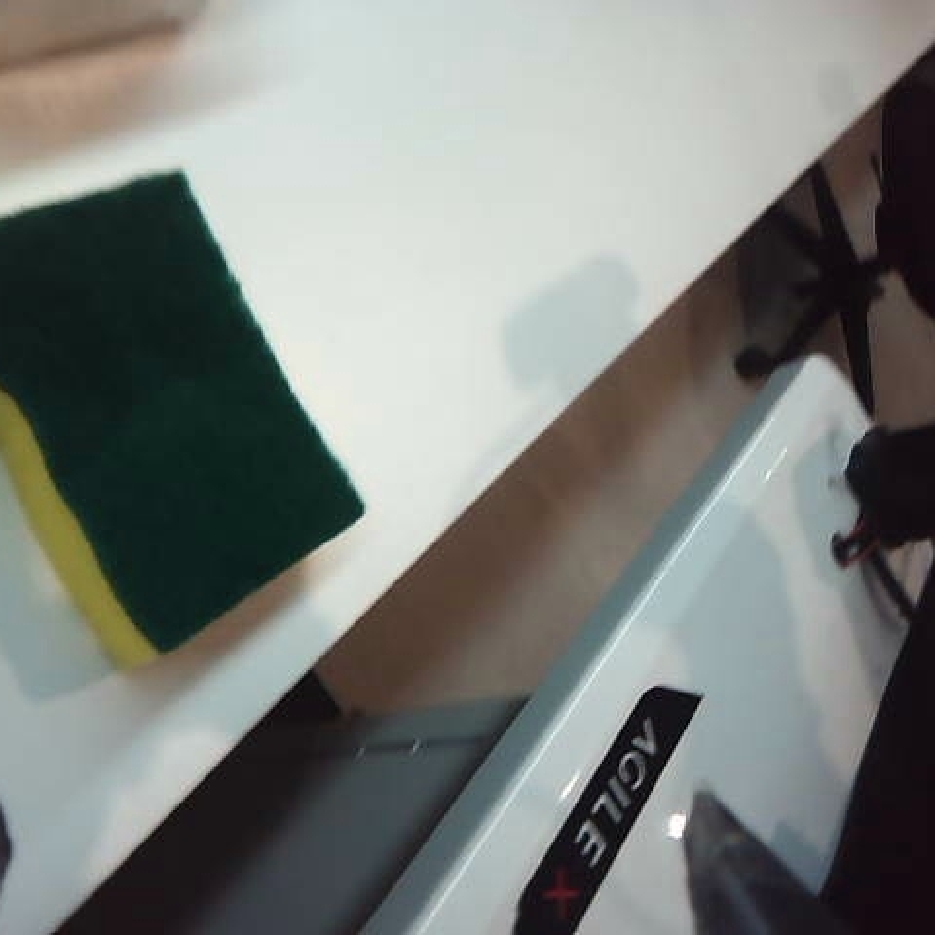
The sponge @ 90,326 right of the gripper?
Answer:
No
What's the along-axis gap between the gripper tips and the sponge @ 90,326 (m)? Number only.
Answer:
0.126
